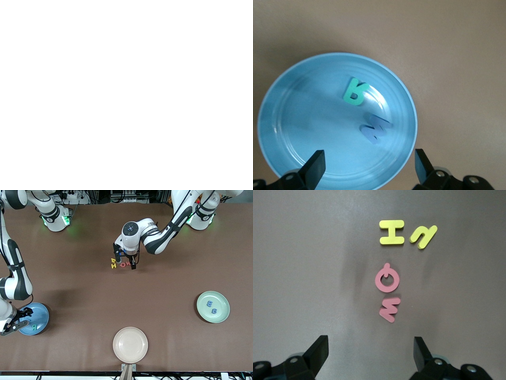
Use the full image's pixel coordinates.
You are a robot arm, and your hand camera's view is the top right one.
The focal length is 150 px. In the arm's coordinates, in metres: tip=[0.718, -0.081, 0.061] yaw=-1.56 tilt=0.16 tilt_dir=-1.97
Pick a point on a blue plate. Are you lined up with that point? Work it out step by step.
Blue plate: pixel (411, 107)
Spot straight below the gripper: (366, 131)
Error right in the picture ≈ 0.059 m
Error up in the picture ≈ 0.035 m
Picture right, in the arm's axes = (cos(yaw), sin(yaw)) = (cos(-1.56), sin(-1.56)) = (0.011, -1.000)
Picture up, in the arm's axes = (-sin(yaw), cos(yaw)) = (1.000, 0.011)
Move = error right × picture right + error up × picture up = 0.059 × (0.011, -1.000) + 0.035 × (1.000, 0.011) = (0.036, -0.059) m
Goal = tip + move = (0.718, -0.081) + (0.036, -0.059) = (0.754, -0.140) m
Distance to move = √(0.036² + (-0.059)²) = 0.069 m
Lined up (within 0.02 m)? 0.069 ≥ 0.02, so no
